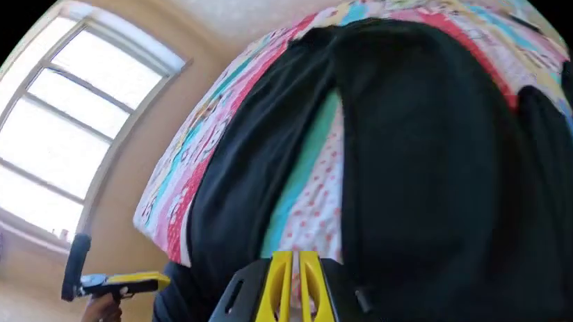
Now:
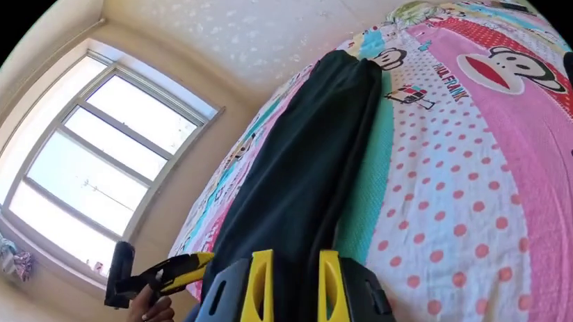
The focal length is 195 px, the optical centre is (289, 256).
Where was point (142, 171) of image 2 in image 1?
[105, 129]
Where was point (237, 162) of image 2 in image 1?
[203, 122]
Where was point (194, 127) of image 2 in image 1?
[159, 78]
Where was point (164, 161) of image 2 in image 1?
[127, 115]
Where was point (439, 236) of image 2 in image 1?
[331, 221]
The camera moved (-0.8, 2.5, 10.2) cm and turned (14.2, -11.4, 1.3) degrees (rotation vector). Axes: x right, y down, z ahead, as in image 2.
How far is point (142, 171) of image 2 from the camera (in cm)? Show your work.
In image 1: (105, 129)
Lens distortion: too large to triangulate
Estimated depth ≈ 125.9 cm
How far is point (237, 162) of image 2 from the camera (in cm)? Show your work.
In image 1: (203, 122)
Lens distortion: too large to triangulate
Estimated depth ≈ 74.2 cm
